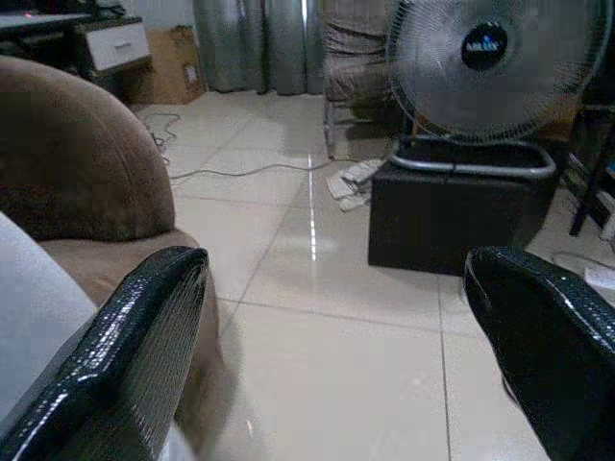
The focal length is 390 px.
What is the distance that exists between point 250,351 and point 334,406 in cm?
24.4

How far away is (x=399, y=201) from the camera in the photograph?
102.5 cm

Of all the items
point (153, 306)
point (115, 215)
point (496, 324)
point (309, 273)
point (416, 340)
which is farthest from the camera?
point (309, 273)

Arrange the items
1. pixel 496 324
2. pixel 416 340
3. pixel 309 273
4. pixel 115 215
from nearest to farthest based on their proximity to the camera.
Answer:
1. pixel 496 324
2. pixel 115 215
3. pixel 416 340
4. pixel 309 273

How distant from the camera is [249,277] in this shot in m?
1.166

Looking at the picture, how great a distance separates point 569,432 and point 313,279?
1.072 metres

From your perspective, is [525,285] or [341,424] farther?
[341,424]

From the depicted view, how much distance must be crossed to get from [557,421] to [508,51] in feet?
3.152

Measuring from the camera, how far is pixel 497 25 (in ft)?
2.748

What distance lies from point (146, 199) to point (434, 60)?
2.334 ft

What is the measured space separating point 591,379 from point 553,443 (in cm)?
2.0

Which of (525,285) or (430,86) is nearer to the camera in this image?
(525,285)

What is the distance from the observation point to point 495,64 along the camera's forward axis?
85.9 centimetres

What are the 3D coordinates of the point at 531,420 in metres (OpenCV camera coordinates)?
(0.047, 0.040, 0.081)

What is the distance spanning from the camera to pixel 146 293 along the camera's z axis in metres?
0.070

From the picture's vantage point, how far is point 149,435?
0.232 ft

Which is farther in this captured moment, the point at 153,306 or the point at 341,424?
the point at 341,424

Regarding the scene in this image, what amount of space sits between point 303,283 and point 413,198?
0.390m

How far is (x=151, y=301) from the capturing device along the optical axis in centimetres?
6.9

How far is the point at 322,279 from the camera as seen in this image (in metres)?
1.137

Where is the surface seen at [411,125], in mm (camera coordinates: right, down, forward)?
(329, -318, 1213)

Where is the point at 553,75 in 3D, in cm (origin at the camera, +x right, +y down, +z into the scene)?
(53.9, -33.2, 84.9)

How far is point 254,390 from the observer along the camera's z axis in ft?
2.813
